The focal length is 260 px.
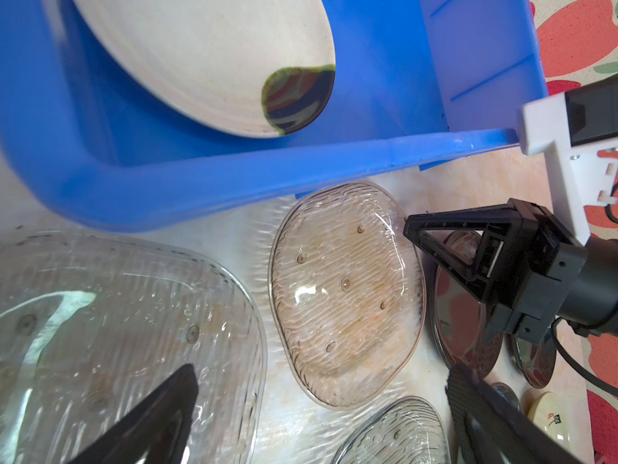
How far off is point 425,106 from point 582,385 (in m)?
0.61

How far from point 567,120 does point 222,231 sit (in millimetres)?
216

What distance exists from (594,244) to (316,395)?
0.692 feet

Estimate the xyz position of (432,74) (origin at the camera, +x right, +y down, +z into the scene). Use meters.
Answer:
(0.149, -0.176, 0.298)

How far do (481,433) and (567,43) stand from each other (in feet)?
2.39

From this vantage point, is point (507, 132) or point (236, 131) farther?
point (507, 132)

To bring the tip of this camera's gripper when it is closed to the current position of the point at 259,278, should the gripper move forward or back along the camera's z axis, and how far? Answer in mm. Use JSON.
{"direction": "forward", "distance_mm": 79}

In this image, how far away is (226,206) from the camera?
7.3cm

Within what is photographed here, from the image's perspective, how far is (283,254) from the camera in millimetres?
184

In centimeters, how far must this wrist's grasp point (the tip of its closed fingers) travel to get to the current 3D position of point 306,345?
9.5

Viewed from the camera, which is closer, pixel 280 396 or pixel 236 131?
pixel 236 131

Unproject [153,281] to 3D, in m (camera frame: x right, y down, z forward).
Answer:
(-0.082, 0.024, 0.143)

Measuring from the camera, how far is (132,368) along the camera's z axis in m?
0.14

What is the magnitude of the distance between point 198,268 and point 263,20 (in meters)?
0.16

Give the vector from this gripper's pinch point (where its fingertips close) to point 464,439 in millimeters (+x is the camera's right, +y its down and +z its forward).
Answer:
(46, 14, -12)

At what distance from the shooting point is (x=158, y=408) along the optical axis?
0.250 ft

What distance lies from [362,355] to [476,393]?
14.4cm

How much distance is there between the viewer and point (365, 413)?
0.678ft

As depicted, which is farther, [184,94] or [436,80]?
[436,80]

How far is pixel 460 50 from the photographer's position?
0.910 ft

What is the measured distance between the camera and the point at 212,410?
15.2cm

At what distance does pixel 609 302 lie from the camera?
150 mm

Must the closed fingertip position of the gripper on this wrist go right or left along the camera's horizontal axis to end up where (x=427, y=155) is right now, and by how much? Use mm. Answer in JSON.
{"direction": "right", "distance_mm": 51}

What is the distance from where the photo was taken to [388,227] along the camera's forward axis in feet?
0.79

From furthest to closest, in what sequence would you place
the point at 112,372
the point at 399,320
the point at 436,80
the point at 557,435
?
the point at 557,435, the point at 436,80, the point at 399,320, the point at 112,372

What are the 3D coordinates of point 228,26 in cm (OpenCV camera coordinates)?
(-5.1, -12.2, 16.6)

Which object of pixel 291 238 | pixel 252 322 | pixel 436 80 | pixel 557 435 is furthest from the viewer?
pixel 557 435
